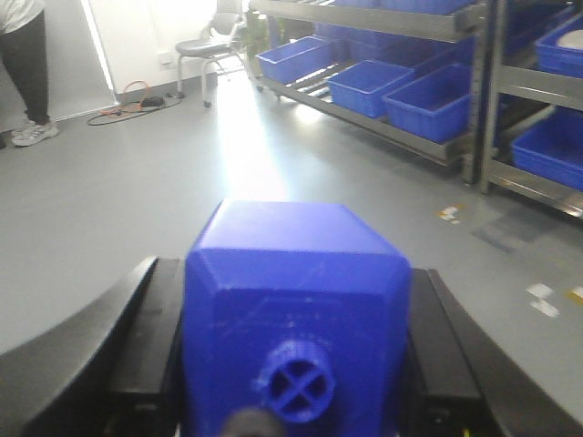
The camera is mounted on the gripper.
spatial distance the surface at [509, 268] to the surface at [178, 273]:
1.69 metres.
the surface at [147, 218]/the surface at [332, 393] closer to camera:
The surface at [332, 393].
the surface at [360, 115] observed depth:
2.40 metres.
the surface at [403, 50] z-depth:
2.62 metres.
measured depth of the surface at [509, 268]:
1.56 metres.
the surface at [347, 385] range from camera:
0.08 metres.
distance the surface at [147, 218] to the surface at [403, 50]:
1.72 metres.
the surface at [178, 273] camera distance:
0.10 metres.
